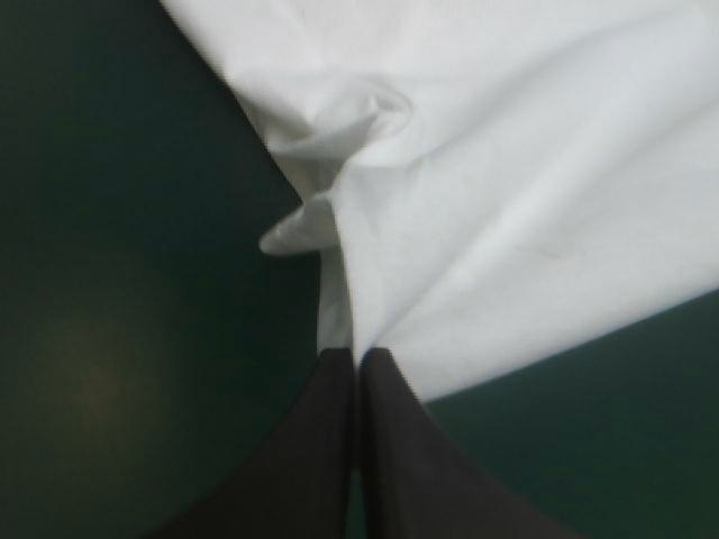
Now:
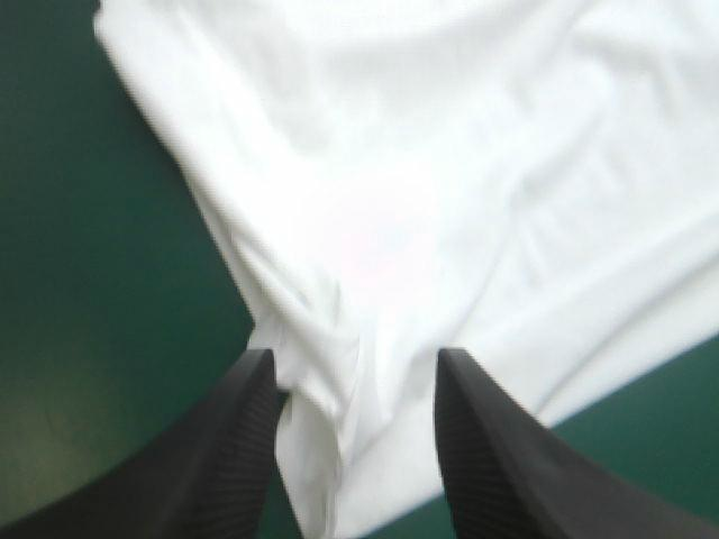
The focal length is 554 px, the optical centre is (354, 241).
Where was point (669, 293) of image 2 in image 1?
out of view
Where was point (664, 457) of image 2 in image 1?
out of view
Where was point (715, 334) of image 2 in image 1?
out of view
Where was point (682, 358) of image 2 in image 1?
out of view
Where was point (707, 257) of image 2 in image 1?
out of view
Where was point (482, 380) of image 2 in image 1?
on the gripper
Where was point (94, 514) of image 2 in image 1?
on the gripper
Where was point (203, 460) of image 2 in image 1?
on the gripper
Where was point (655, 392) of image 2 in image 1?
out of view
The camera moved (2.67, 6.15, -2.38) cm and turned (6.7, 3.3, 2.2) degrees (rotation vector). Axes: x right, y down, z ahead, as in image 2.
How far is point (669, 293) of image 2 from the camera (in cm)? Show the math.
Match in image 1: out of view, so can't triangulate
Depth by eye ≈ 30.9 cm
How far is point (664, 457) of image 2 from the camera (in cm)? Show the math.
Match in image 1: out of view, so can't triangulate
Depth by eye ≈ 30.1 cm
